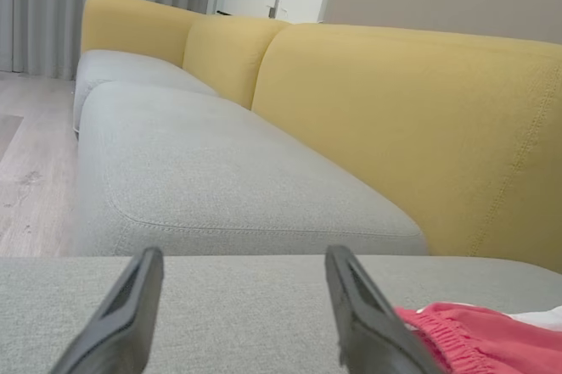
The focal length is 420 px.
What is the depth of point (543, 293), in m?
0.486
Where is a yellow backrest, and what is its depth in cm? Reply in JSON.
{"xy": [484, 125], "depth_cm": 68.8}
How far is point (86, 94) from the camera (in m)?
1.528
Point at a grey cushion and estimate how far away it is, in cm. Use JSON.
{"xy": [201, 185], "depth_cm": 61.4}
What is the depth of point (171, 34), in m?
2.476
